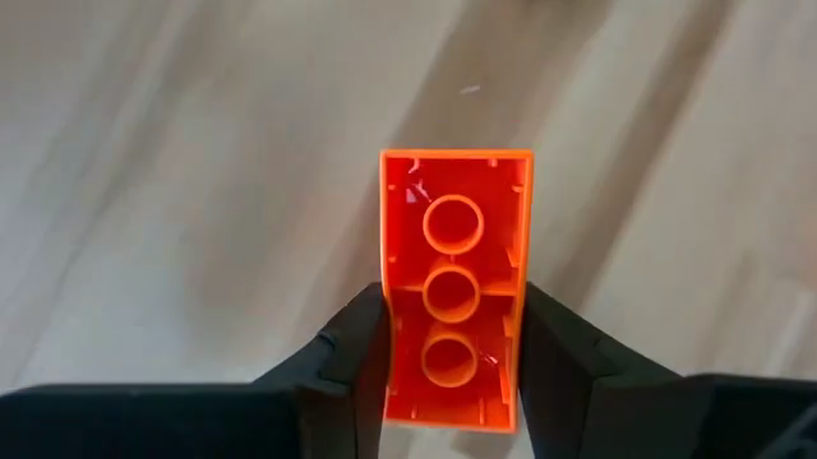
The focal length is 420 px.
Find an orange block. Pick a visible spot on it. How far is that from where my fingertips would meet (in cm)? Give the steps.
Where the fingertips would meet: at (449, 305), depth: about 11.0 cm
Orange block: at (455, 191), depth: about 9.0 cm
Ahead = object depth - fingertip depth = 9.0 - 11.0 = -2.0 cm
Right of the fingertips: about -0.1 cm
Down from the fingertips: about -2.8 cm
Distance = sqrt(ahead^2 + right^2 + down^2) = sqrt((-2.0)^2 + (-0.1)^2 + (-2.8)^2) = 3.4 cm
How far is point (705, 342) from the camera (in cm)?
15.7
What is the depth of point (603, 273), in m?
0.149
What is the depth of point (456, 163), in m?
0.089
